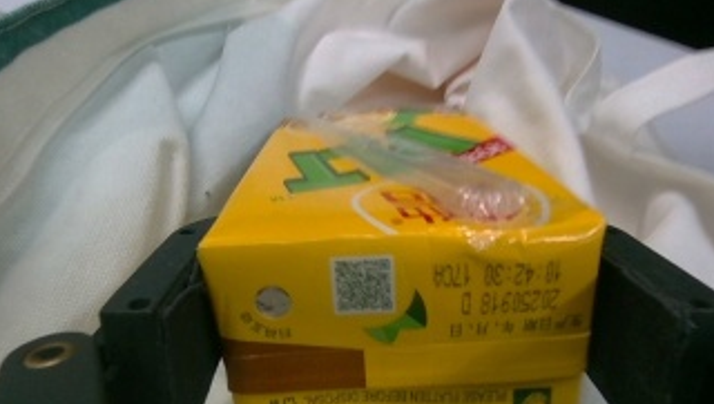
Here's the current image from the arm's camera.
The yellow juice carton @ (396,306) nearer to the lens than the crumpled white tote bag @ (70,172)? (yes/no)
yes
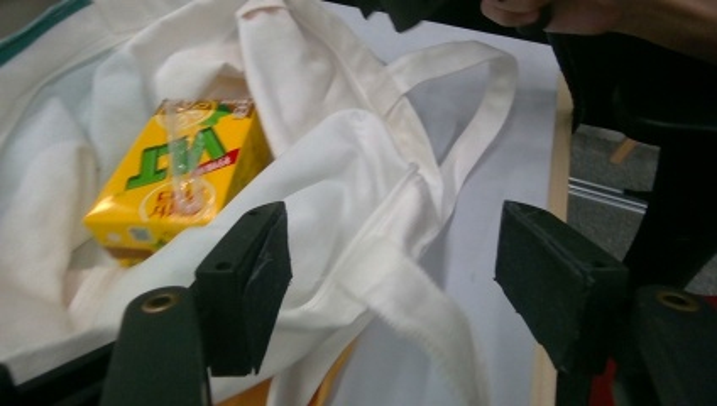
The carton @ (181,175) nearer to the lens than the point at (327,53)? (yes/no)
yes
